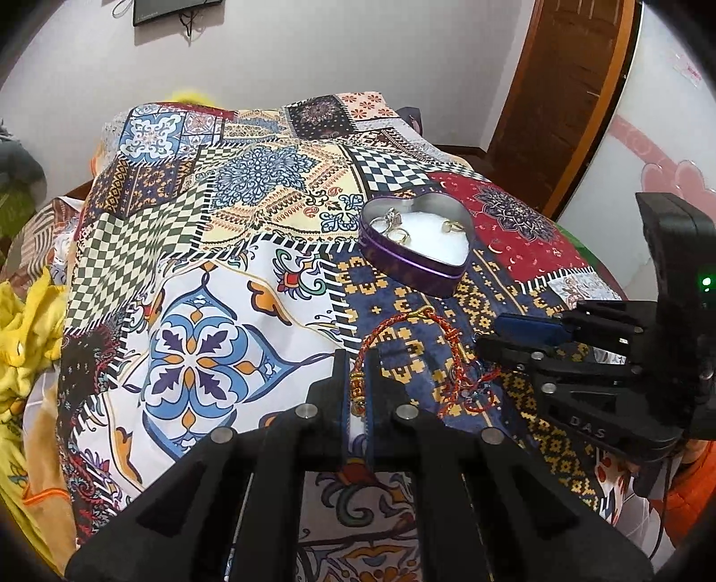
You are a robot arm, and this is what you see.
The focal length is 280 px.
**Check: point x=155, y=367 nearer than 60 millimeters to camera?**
nope

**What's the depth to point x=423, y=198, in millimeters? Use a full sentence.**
Looking through the camera, point x=423, y=198 is about 244 millimeters away.

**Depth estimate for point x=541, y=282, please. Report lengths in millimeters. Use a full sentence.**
Measured from the camera, point x=541, y=282 is 219 millimeters away.

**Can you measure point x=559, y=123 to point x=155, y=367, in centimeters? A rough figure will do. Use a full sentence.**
A string stretched from point x=559, y=123 to point x=155, y=367 would measure 201 centimeters.

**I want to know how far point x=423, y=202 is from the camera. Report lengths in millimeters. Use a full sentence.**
Measured from the camera, point x=423, y=202 is 244 millimeters away.

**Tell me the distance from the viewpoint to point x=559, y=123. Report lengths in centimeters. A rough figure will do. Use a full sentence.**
The camera sees point x=559, y=123 at a depth of 114 centimeters.

